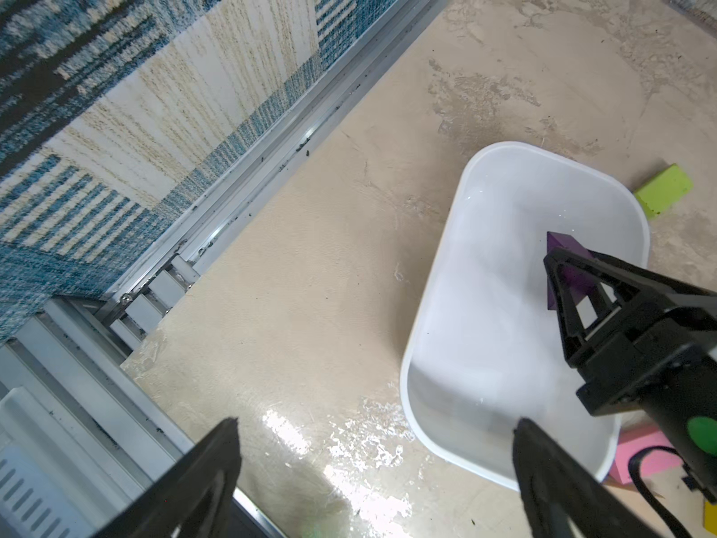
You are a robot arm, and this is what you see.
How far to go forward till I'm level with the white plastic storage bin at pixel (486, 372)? 144 millimeters.
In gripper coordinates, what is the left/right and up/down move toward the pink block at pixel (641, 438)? Right: 232 millimeters, down: 161 millimeters.
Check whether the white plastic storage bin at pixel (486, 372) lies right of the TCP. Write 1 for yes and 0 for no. 1
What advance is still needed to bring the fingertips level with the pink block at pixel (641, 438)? 107 millimeters.
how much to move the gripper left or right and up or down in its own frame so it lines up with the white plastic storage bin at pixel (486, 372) Right: 101 millimeters, down: 126 millimeters.
